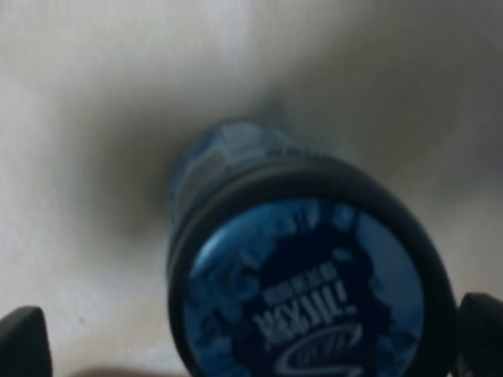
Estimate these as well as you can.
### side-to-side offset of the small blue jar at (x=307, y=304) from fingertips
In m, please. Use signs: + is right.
+0.009

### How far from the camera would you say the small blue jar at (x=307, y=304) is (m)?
0.087

